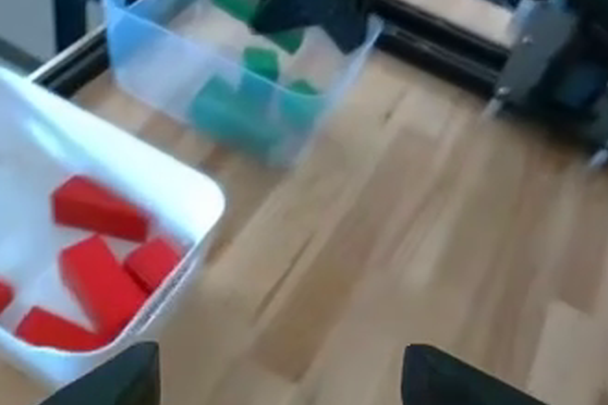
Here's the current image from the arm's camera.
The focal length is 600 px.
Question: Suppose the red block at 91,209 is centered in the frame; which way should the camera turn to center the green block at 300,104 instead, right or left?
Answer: right

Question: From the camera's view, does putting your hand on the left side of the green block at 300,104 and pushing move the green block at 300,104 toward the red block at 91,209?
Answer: no

